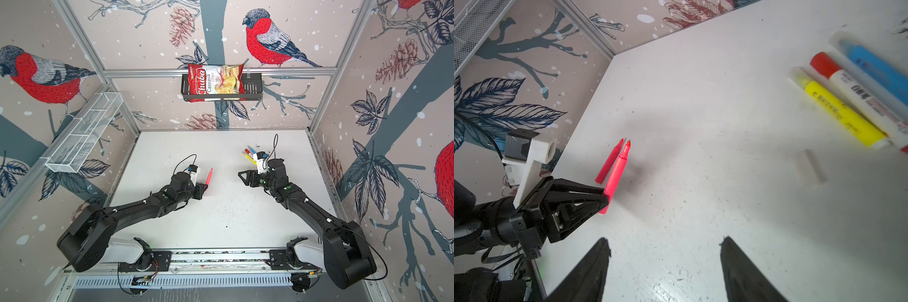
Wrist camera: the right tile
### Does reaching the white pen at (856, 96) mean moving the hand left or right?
right

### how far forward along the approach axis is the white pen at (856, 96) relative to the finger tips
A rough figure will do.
approximately 12 centimeters

